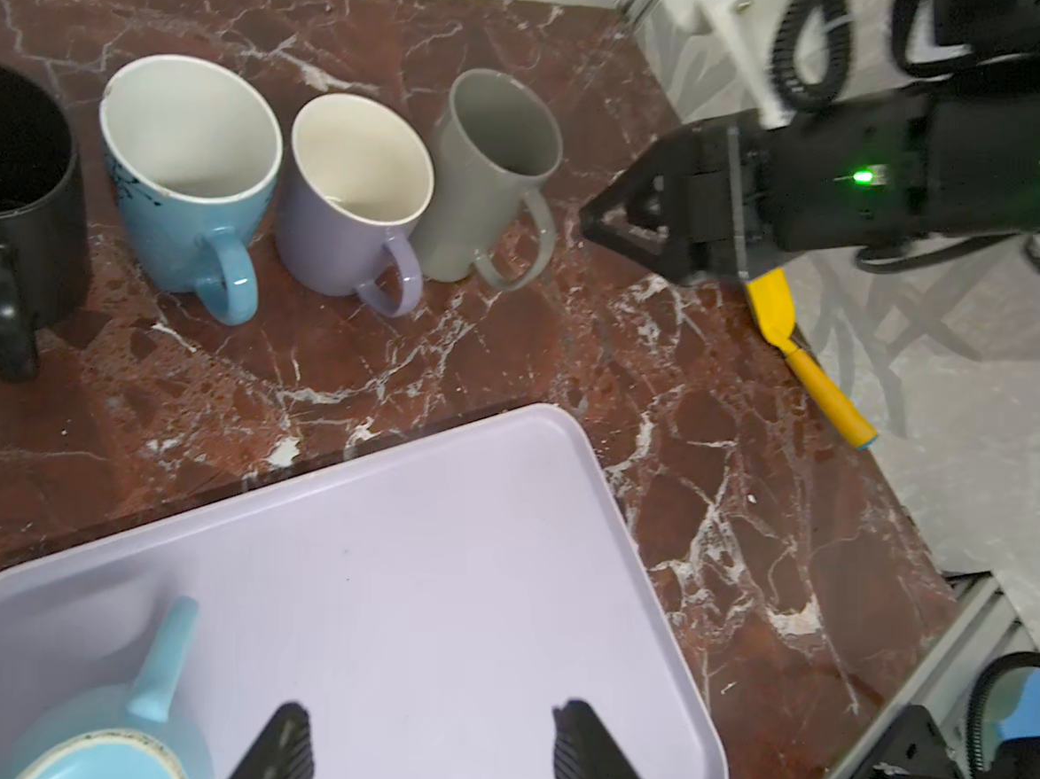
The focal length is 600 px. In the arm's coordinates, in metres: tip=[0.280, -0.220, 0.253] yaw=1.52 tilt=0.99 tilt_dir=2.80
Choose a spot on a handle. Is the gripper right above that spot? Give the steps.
Handle: at (3, 318)
Going straight down, the gripper lands at: (230, 727)
Error right in the image ≈ -0.120 m
Error up in the image ≈ 0.144 m
Image right, in the arm's axes = (cos(yaw), sin(yaw)) = (cos(1.52), sin(1.52)) = (0.051, 0.999)
Image up, in the arm's axes = (-sin(yaw), cos(yaw)) = (-0.999, 0.051)
Move = error right · image right + error up · image up = -0.120 · (0.051, 0.999) + 0.144 · (-0.999, 0.051) = (-0.150, -0.113) m
Goal = tip + move = (0.280, -0.220) + (-0.150, -0.113) = (0.130, -0.333) m
Distance to move = √((-0.150)² + (-0.113)²) = 0.188 m
Lined up (within 0.02 m)? 0.188 ≥ 0.02, so no
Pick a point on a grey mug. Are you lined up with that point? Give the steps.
Grey mug: at (499, 134)
Going straight down, the gripper lands at: (230, 727)
Error right in the image ≈ 0.119 m
Error up in the image ≈ 0.335 m
Image right, in the arm's axes = (cos(yaw), sin(yaw)) = (cos(1.52), sin(1.52)) = (0.051, 0.999)
Image up, in the arm's axes = (-sin(yaw), cos(yaw)) = (-0.999, 0.051)
Move = error right · image right + error up · image up = 0.119 · (0.051, 0.999) + 0.335 · (-0.999, 0.051) = (-0.329, 0.136) m
Goal = tip + move = (0.280, -0.220) + (-0.329, 0.136) = (-0.049, -0.084) m
Distance to move = √((-0.329)² + 0.136²) = 0.356 m
Lined up (within 0.02 m)? 0.356 ≥ 0.02, so no
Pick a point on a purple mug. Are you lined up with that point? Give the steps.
Purple mug: at (363, 182)
Going straight down, the gripper lands at: (230, 727)
Error right in the image ≈ 0.036 m
Error up in the image ≈ 0.299 m
Image right, in the arm's axes = (cos(yaw), sin(yaw)) = (cos(1.52), sin(1.52)) = (0.051, 0.999)
Image up, in the arm's axes = (-sin(yaw), cos(yaw)) = (-0.999, 0.051)
Move = error right · image right + error up · image up = 0.036 · (0.051, 0.999) + 0.299 · (-0.999, 0.051) = (-0.297, 0.051) m
Goal = tip + move = (0.280, -0.220) + (-0.297, 0.051) = (-0.017, -0.169) m
Distance to move = √((-0.297)² + 0.051²) = 0.301 m
Lined up (within 0.02 m)? 0.301 ≥ 0.02, so no
